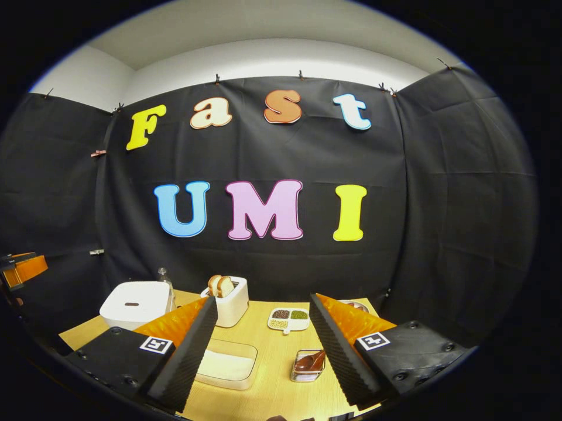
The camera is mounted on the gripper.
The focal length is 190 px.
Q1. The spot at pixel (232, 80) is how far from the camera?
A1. Close to 86.4 centimetres.

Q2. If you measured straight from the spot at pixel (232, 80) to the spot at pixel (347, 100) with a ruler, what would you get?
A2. I'd say 70.4 centimetres.

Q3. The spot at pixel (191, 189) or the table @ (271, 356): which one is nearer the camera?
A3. The table @ (271, 356) is closer to the camera.

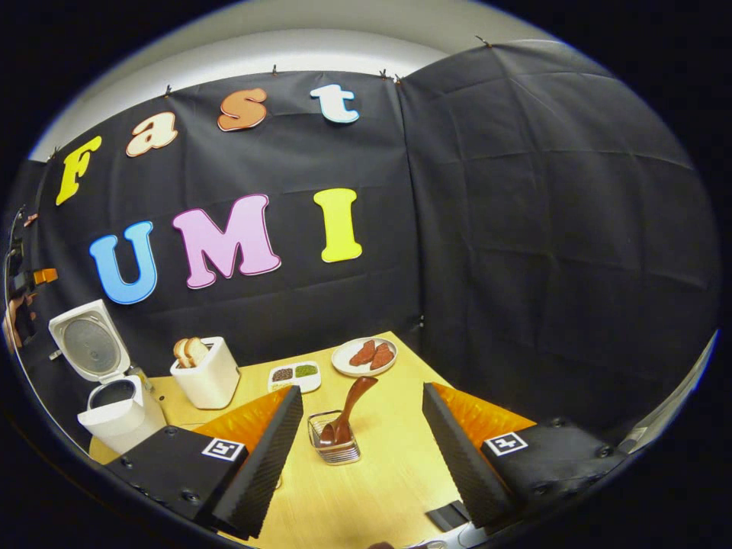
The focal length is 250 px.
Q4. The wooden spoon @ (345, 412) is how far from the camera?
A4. Close to 34.9 centimetres.

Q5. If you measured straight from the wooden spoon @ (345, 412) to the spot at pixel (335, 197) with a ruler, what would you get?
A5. I'd say 80.5 centimetres.

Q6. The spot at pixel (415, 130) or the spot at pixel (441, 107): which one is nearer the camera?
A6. The spot at pixel (441, 107) is closer to the camera.

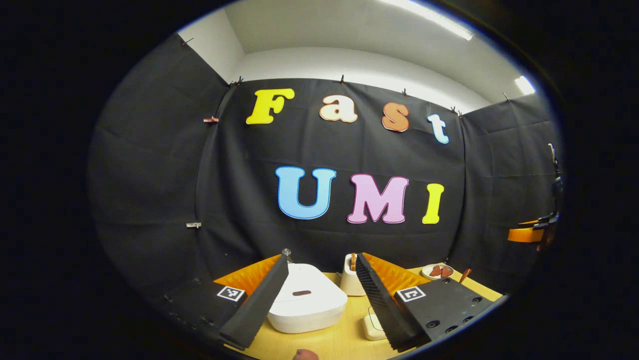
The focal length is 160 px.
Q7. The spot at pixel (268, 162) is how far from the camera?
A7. Close to 84.2 centimetres.

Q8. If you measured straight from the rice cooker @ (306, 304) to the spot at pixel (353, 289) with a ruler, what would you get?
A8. I'd say 27.9 centimetres.

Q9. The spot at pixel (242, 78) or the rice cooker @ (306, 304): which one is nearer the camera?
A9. The rice cooker @ (306, 304) is closer to the camera.

